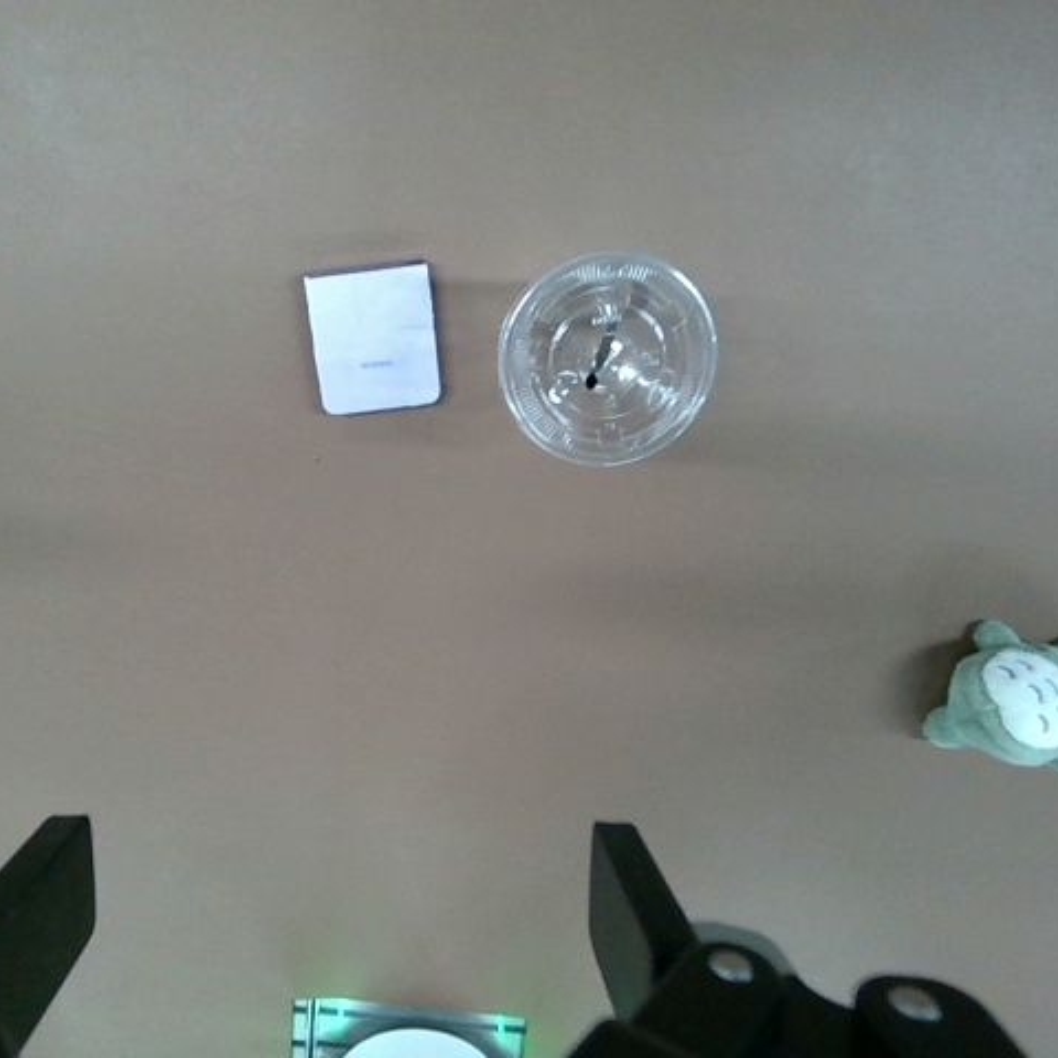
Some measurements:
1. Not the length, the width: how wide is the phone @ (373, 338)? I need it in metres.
0.077 metres
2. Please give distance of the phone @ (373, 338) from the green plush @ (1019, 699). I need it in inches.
18.1 inches
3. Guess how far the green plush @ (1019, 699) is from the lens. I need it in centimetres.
52.7 centimetres
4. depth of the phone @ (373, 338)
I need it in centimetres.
52.2 centimetres
